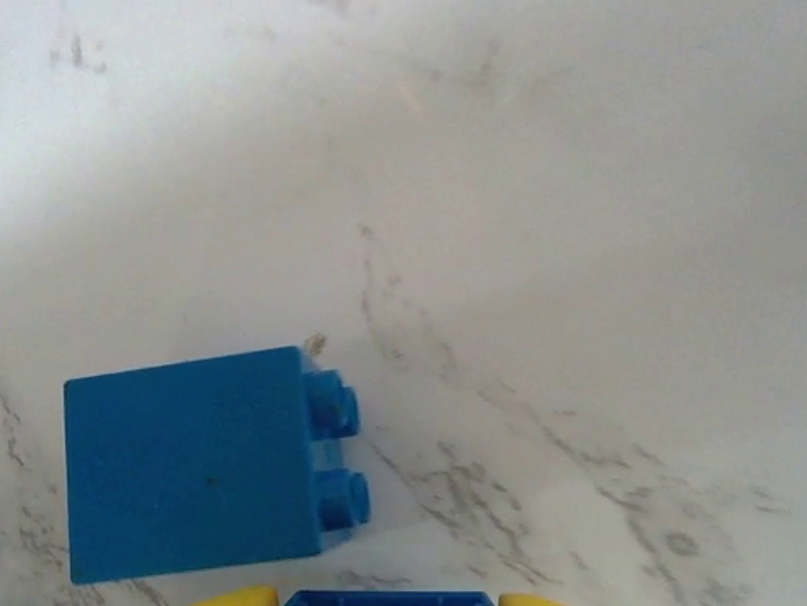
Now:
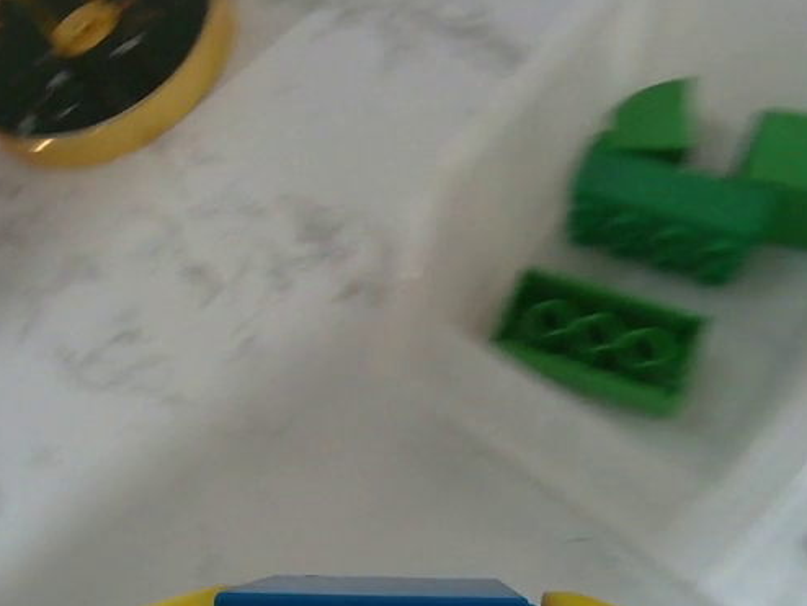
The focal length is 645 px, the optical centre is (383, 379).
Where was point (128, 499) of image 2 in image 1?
[231, 153]
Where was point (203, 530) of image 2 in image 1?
[370, 231]
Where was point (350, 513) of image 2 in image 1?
[659, 255]
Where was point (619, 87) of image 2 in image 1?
out of view
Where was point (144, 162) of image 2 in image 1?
out of view
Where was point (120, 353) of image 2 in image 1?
out of view
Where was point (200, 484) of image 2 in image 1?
[371, 151]
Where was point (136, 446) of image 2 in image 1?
[255, 65]
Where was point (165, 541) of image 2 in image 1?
[296, 238]
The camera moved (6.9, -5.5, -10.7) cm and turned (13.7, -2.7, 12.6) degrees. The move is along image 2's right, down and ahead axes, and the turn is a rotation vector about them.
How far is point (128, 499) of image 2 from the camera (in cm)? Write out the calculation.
Match in image 1: (231, 153)
Lens distortion: small
Corrected for the turn = (231, 153) rotated by (-13.7, 2.7, -12.6) degrees = (242, 348)
Shift in y = 348 - 499 = -151 px
Pixels from centre = 348 - 379 = -31 px
Depth = (focal length × move down - pixels from centre × move ahead) / shift = (645 × (-5.5) - (-31) × (-10.7)) / (-151) = (-3547.5 - 331.7) / (-151) = -3879.2 / (-151) = 25.7 cm
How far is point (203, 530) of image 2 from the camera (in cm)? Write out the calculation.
Match in image 1: (370, 231)
Lens distortion: small
Corrected for the turn = (370, 231) rotated by (-13.7, 2.7, -12.6) degrees = (386, 390)
Shift in x = 386 - 203 = 183 px
Pixels from centre = 386 - 383 = 3 px
Depth = (focal length × move right - pixels from centre × move ahead) / shift = (645 × 6.9 - 3 × (-10.7)) / 183 = (4450.5 - (-32.1)) / 183 = 4482.6 / 183 = 24.5 cm
